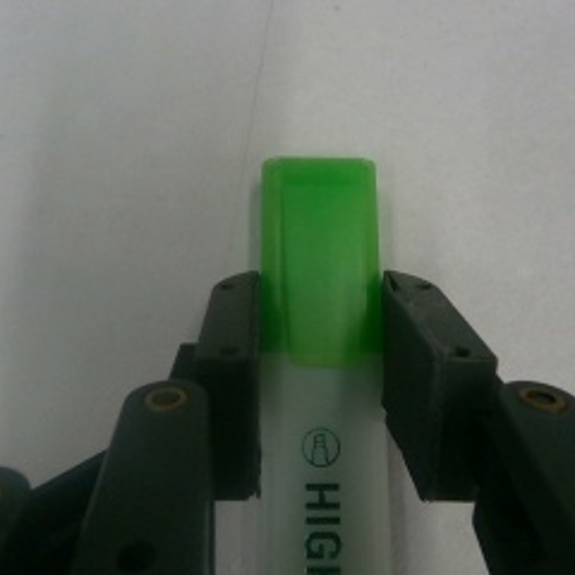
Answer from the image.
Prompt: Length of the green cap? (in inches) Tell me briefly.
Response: About 1.4 in, I think.

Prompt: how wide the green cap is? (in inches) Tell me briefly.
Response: The green cap: about 0.8 in.

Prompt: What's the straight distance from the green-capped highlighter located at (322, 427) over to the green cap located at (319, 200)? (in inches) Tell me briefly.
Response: Roughly 1.5 in in a straight line.

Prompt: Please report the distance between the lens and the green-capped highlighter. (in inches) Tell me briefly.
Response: Depth: 3.2 in.

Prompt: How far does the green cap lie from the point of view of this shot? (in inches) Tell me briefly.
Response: 3.5 in, roughly.

